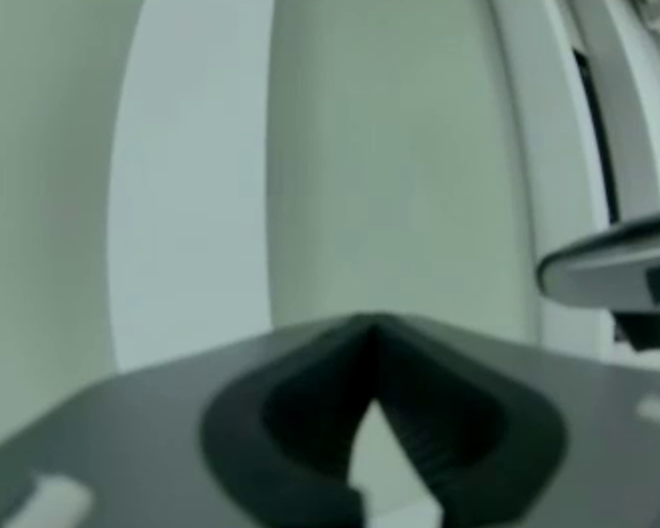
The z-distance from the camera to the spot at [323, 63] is 22.0 inches.
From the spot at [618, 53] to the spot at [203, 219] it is 73.8 inches.
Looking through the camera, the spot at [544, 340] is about 32.5 inches away.
